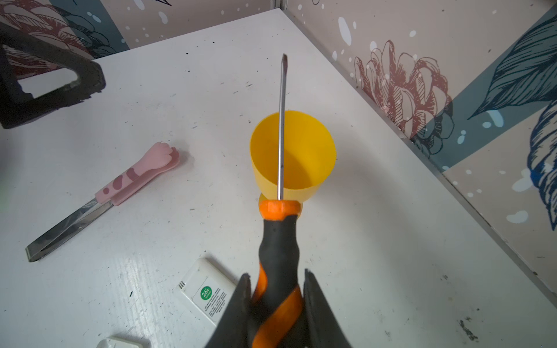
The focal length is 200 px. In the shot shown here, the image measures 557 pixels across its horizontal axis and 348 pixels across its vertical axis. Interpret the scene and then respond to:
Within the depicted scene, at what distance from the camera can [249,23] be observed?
1.790 feet

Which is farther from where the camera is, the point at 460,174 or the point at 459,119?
the point at 460,174

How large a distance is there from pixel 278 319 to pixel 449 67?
0.44 m

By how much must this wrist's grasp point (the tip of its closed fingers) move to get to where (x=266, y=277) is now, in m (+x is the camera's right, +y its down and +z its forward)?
(-0.004, -0.010, -0.014)

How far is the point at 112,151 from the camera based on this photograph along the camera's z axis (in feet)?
1.18

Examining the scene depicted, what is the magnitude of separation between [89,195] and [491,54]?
65.1cm

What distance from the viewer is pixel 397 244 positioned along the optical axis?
12.40 inches

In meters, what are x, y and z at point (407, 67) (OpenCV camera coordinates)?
(0.256, -0.192, 0.386)

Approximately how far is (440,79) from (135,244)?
568 mm

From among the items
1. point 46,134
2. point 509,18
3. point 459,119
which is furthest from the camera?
point 46,134

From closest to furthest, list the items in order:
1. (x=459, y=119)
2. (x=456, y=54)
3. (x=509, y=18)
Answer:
(x=509, y=18) → (x=456, y=54) → (x=459, y=119)

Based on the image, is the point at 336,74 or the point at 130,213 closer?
the point at 130,213

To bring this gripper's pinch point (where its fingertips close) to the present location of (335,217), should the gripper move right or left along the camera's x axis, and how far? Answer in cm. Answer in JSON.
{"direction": "right", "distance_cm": 9.9}

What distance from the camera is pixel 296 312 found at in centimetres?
6.8

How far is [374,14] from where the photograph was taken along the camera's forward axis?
0.40 metres

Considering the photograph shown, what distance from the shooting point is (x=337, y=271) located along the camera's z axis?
0.964 feet

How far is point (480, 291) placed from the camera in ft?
0.96

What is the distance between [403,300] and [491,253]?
17.5 centimetres

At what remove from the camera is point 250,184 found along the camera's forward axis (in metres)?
0.34

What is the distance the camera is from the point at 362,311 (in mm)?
274

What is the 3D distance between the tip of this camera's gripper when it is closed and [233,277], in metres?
0.22

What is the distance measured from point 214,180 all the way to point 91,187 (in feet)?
0.67

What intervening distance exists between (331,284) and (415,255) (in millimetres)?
145

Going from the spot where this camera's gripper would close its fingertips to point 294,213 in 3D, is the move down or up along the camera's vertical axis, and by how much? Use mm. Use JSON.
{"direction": "up", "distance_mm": 33}

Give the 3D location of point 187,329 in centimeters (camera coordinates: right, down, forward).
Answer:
(-11.8, 19.4, 25.5)

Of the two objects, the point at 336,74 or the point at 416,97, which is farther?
the point at 336,74

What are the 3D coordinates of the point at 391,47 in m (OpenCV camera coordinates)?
(0.231, -0.235, 0.395)
